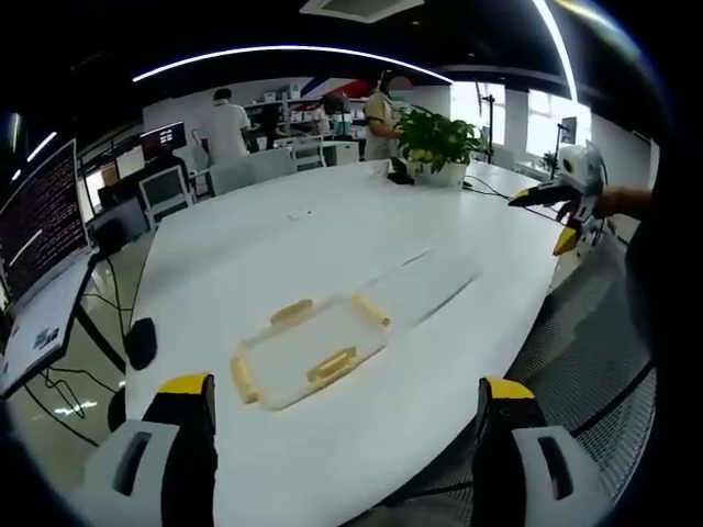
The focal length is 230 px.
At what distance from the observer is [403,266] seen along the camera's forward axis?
0.40 m

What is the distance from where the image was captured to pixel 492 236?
0.49m

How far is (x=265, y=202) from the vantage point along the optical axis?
75.1 cm

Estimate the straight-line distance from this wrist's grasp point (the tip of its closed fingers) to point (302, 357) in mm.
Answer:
151

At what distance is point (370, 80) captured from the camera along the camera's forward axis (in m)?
5.04

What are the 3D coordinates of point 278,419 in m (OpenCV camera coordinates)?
(-0.070, 0.149, 0.192)

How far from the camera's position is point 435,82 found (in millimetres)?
4379

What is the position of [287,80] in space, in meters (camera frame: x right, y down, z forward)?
(-1.578, -4.973, 4.379)

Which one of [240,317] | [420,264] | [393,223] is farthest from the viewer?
[393,223]

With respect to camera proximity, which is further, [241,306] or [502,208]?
[502,208]

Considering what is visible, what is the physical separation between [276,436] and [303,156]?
340.1 cm

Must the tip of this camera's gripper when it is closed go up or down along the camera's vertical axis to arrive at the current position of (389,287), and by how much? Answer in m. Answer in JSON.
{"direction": "up", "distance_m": 0.027}

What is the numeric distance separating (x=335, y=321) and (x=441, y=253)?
0.26m

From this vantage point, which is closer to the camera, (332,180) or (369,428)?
(369,428)

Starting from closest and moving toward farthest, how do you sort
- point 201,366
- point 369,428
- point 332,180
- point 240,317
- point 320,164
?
point 369,428, point 201,366, point 240,317, point 332,180, point 320,164

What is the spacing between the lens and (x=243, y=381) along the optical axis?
0.741ft

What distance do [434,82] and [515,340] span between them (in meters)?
6.99

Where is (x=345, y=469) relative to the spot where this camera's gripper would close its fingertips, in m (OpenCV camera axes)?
(0.000, 0.125, 0.027)

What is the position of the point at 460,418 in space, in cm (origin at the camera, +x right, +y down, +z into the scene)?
(11.4, 14.8, 18.0)

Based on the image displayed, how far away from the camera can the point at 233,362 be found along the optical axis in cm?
24.6

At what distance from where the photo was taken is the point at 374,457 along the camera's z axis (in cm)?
16.0

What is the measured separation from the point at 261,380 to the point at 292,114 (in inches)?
249.43

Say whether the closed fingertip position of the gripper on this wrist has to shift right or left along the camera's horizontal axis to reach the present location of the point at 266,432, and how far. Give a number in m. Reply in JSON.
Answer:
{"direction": "left", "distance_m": 0.078}

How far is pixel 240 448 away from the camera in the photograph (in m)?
0.16

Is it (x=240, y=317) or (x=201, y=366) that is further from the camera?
(x=240, y=317)

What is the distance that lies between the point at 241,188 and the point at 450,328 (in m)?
1.09

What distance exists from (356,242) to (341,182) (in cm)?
51.6
